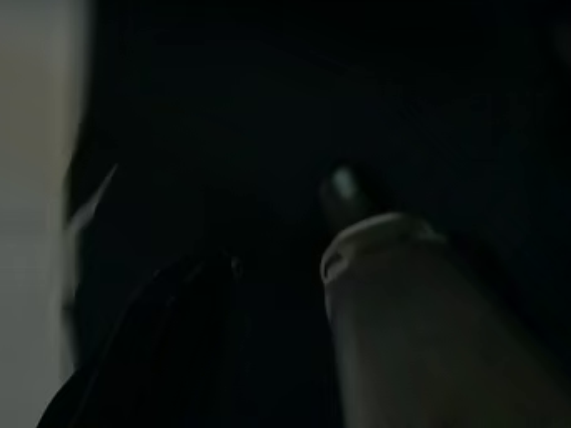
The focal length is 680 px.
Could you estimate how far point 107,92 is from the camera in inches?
22.98

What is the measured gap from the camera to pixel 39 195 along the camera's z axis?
1.968ft

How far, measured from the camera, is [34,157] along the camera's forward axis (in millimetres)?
598

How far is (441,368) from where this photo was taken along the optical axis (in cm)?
16.2

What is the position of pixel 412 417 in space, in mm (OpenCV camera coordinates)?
(27, 43, 142)

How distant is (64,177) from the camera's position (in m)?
0.595

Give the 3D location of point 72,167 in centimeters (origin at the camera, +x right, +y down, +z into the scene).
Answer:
(-17.6, -4.0, 59.0)

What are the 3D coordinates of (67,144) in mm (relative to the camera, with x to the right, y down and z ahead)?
(-181, -60, 591)

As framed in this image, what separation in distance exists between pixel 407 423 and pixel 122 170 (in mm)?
473

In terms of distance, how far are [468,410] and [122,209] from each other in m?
0.455

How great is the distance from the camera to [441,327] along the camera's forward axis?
0.173 metres

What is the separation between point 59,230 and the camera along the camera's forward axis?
59.9cm

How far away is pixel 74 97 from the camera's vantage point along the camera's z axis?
0.585 m

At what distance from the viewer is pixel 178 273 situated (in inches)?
4.22
